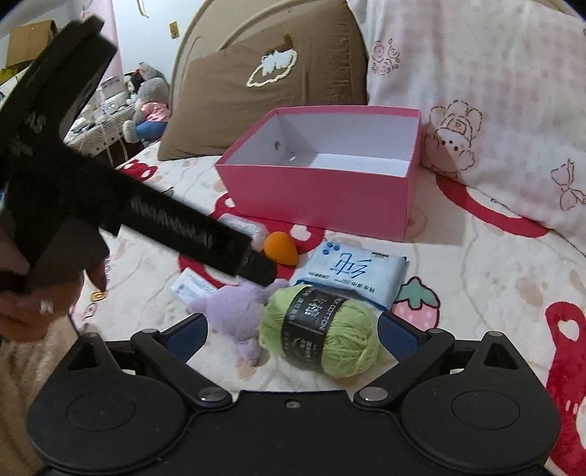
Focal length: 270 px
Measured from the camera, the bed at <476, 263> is 30 centimetres away.
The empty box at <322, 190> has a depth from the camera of 35 centimetres.
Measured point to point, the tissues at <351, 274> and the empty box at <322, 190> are 12 centimetres apart.
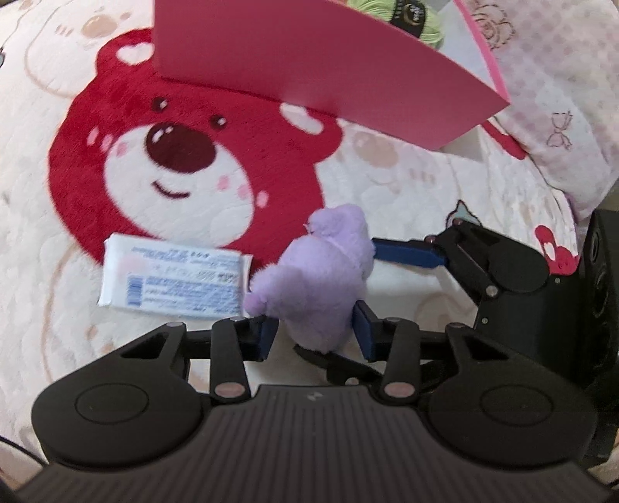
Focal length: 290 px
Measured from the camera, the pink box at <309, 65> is 17 centimetres away.
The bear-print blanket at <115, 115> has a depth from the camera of 16 centimetres.
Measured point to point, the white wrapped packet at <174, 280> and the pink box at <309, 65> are 16 centimetres apart.
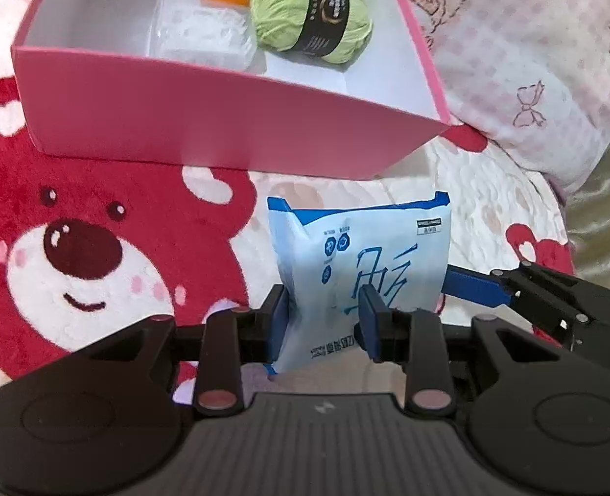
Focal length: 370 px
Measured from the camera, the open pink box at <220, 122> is 20 centimetres away.
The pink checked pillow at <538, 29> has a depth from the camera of 32 centimetres.
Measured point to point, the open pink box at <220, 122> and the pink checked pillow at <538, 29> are 41 centimetres apart.
